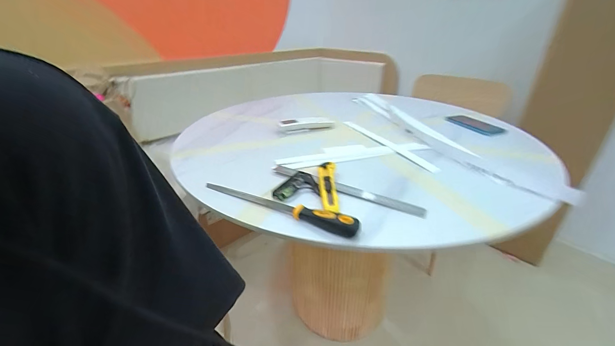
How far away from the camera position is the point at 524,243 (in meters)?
1.247

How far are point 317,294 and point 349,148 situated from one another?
533 mm

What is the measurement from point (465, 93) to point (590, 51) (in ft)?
1.540

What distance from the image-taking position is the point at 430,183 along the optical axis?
1.805 feet

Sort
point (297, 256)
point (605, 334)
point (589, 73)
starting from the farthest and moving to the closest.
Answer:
1. point (589, 73)
2. point (605, 334)
3. point (297, 256)

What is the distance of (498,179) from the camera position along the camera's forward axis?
0.553m

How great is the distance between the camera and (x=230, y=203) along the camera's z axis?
0.512 m

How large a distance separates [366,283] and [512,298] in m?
0.794

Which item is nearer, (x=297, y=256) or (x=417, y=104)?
(x=297, y=256)

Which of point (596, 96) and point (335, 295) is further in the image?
point (596, 96)

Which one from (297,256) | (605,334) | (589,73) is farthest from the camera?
(589,73)

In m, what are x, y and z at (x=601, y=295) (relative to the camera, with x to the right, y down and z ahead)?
(1.180, 0.489, 1.110)

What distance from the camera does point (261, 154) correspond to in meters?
0.661

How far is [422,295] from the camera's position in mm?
1354

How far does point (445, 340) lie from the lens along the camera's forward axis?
123.0cm

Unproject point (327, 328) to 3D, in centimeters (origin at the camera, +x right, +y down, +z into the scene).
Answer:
(7.2, 56.4, 100.4)

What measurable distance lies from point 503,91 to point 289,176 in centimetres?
113.1

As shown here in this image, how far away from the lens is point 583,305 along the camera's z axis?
107.7 centimetres

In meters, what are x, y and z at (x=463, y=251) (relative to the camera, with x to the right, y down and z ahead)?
(0.759, 0.382, 1.343)

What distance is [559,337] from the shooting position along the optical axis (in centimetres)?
106.4

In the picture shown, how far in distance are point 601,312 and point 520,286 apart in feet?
0.841

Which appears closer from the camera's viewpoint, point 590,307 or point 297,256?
point 297,256

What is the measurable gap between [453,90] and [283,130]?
0.937 m
